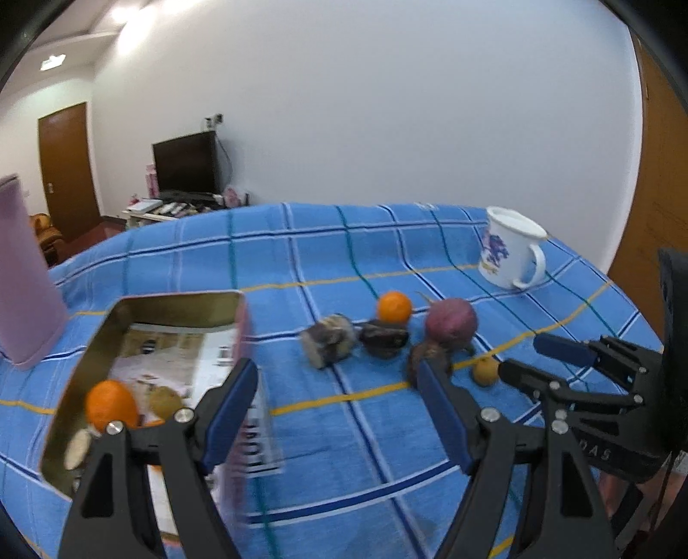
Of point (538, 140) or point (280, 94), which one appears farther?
point (280, 94)

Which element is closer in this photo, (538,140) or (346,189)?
(538,140)

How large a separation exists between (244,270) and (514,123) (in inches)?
49.35

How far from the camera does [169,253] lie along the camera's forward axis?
0.29m

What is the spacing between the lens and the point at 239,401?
9.2 centimetres

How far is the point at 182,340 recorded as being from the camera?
0.729 feet

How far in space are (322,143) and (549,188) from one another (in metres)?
1.17

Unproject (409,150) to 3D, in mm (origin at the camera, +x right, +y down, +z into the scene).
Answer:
(343, -683, 1079)

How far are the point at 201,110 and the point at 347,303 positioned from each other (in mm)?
1927

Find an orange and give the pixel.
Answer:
[112,406]

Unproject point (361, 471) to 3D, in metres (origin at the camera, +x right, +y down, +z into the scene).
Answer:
(0.016, 0.113, 0.140)

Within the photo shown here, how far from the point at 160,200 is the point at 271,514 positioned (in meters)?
2.31

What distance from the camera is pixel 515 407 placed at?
0.17m

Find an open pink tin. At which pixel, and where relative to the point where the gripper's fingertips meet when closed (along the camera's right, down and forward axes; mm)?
(172, 344), offset (-159, 14, 86)

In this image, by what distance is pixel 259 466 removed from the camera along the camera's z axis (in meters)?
0.14

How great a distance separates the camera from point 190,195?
1.57m

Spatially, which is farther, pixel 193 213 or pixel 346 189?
pixel 193 213

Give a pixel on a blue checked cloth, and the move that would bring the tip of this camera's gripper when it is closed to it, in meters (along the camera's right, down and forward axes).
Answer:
(344, 258), offset (0.011, -0.082, 0.217)

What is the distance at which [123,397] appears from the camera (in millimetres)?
134

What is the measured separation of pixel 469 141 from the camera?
93.0 cm
